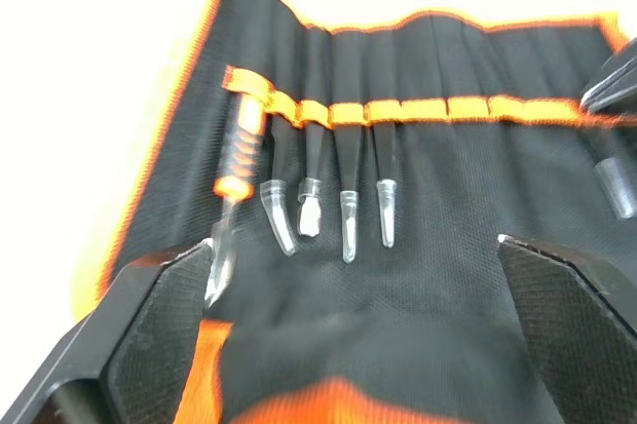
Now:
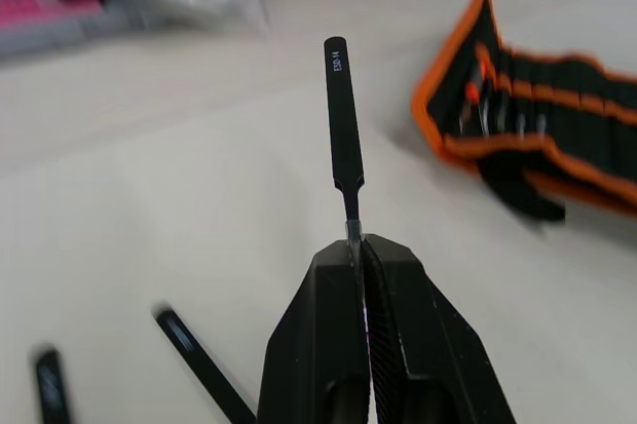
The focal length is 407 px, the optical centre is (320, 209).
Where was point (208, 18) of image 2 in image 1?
out of view
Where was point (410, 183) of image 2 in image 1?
out of view
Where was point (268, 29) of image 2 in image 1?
out of view
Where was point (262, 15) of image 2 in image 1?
out of view
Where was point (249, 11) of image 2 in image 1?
out of view
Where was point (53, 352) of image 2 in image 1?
out of view
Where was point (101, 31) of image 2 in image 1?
out of view
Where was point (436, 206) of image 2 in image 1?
out of view
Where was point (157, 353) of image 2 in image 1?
out of view
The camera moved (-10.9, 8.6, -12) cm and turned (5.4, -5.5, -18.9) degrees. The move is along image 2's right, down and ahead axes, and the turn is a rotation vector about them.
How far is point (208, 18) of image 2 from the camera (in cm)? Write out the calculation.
Same point in image 1: out of view, so can't triangulate
Depth by eye ≈ 31.2 cm
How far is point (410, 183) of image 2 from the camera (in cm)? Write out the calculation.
Same point in image 1: out of view, so can't triangulate
Depth by eye ≈ 20.9 cm
